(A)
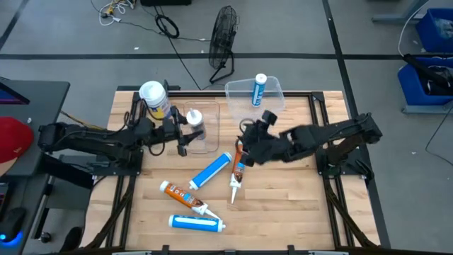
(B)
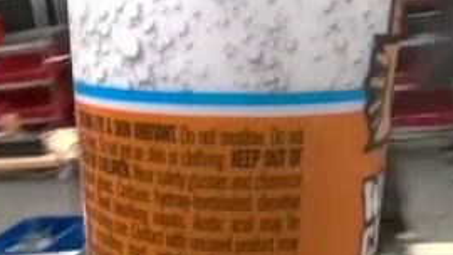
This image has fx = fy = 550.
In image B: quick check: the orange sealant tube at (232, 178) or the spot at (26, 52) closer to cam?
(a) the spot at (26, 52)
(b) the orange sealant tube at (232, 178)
(b)
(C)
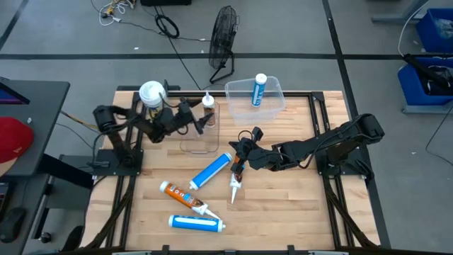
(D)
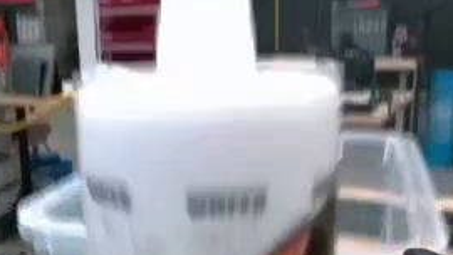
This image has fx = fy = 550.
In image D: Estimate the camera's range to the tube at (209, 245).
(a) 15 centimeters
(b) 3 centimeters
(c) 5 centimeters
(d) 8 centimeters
(d)
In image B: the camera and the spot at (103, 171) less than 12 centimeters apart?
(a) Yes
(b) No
(a)
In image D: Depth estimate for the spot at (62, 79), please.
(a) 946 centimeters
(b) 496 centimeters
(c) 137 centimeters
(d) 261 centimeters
(d)
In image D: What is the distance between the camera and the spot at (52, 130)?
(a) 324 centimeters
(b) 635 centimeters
(a)
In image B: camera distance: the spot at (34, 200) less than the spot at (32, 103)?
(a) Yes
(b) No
(a)
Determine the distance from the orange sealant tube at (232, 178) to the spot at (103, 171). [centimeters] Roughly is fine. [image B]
2 centimeters.
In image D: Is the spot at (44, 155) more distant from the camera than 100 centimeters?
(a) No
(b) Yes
(b)
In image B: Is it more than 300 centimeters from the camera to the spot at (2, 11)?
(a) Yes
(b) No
(a)
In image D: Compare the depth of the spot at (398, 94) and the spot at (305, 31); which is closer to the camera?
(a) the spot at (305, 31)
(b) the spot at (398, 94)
(b)
